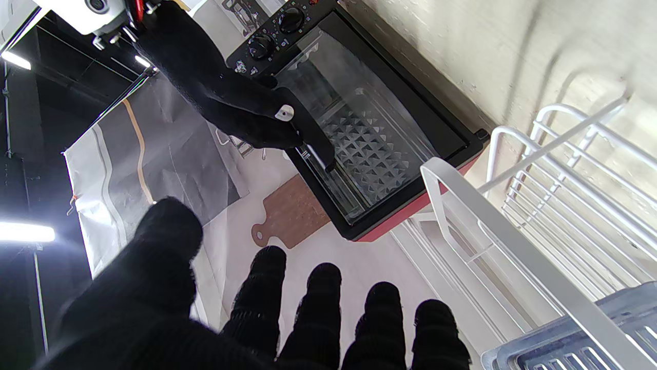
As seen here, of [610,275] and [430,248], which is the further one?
[430,248]

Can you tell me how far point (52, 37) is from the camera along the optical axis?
3.348 meters

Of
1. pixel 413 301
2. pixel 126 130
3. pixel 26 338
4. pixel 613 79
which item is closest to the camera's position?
pixel 613 79

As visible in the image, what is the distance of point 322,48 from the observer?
389mm

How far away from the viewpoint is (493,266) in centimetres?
54.6

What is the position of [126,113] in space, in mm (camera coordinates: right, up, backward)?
(-747, 307, -1106)

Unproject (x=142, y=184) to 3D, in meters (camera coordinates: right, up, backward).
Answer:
(-0.600, 0.021, -0.976)

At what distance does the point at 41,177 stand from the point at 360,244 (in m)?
2.959

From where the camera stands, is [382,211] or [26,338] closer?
[382,211]

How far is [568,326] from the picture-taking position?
23.9cm

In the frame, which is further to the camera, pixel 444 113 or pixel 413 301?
pixel 413 301

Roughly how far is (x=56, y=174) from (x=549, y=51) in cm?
337.6

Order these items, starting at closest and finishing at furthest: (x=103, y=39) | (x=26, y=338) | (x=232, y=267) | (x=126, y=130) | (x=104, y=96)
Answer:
(x=103, y=39) → (x=232, y=267) → (x=126, y=130) → (x=26, y=338) → (x=104, y=96)

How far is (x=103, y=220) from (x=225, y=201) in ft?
1.976

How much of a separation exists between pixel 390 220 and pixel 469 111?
0.533 ft

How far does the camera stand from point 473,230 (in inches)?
22.24

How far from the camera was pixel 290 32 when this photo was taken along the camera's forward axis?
0.386 metres

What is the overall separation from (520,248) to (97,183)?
1366 millimetres

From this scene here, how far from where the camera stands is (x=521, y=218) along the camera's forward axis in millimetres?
360

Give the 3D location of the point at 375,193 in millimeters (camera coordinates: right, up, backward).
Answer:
(71, -4, -326)

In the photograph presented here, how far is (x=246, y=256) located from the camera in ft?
2.372

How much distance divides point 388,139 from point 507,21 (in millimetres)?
158

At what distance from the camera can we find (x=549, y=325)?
0.251 metres
